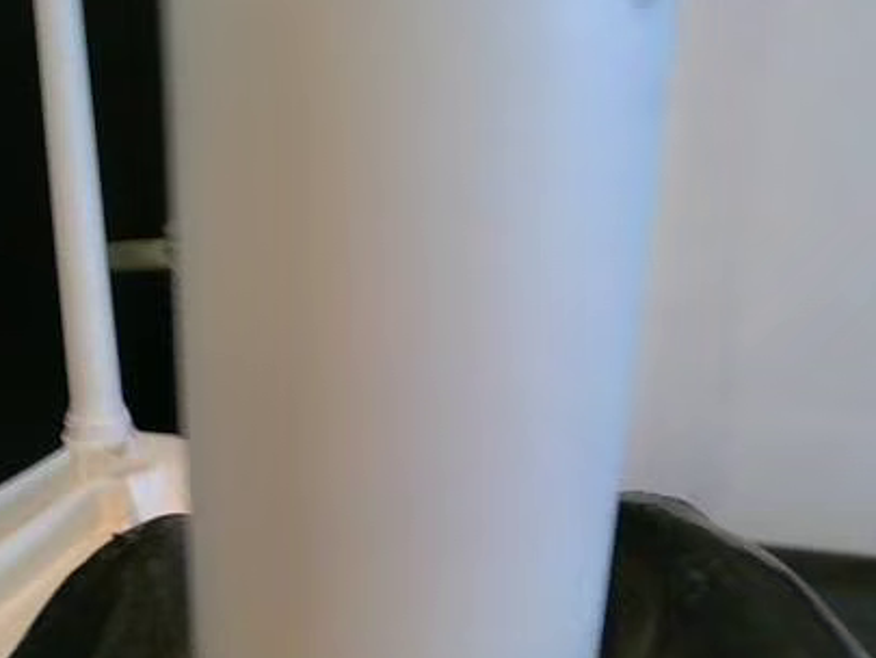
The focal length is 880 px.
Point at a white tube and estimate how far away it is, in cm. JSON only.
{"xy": [418, 122], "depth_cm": 5.6}
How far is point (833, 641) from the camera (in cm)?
6.4
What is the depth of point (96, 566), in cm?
8.1
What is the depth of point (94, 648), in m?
0.070
